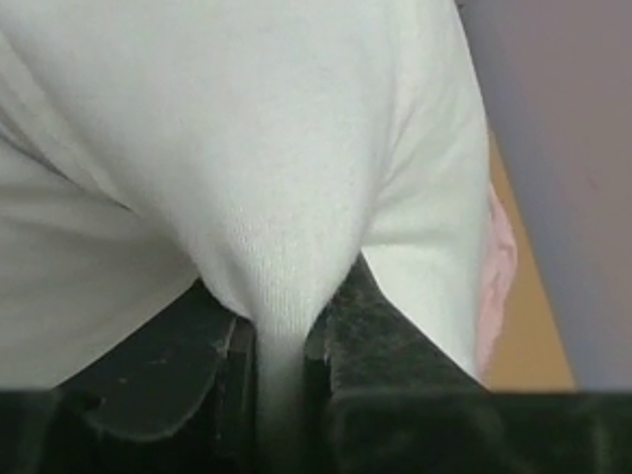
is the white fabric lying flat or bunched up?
it's bunched up, with folds gathering toward the bottom middle.

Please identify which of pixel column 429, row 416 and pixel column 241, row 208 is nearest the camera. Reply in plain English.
That's pixel column 429, row 416.

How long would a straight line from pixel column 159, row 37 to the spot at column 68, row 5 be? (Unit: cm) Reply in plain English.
Looks like 1.8 centimeters.

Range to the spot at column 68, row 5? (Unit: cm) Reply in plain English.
Approximately 14.3 centimeters.

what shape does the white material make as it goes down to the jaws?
it narrows like a funnel, wide at the top and thin at the bottom.

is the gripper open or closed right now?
it's mostly closed, with the jaws pinched around some material.

